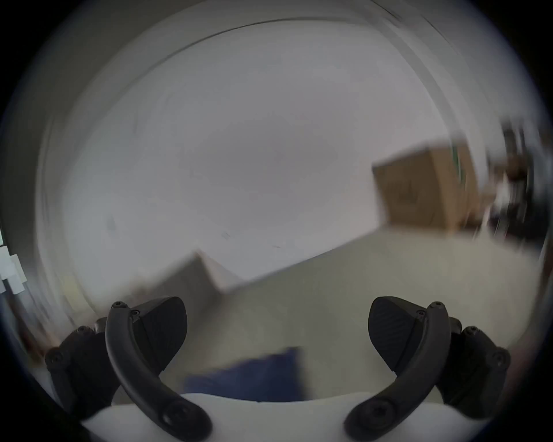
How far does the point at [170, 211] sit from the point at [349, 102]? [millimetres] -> 1755 millimetres
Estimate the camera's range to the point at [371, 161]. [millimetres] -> 1096 millimetres
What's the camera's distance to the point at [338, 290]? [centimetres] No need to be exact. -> 64 centimetres
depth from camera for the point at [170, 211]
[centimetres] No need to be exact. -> 118 centimetres
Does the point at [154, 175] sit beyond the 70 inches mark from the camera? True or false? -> false
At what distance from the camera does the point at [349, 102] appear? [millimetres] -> 1037 millimetres
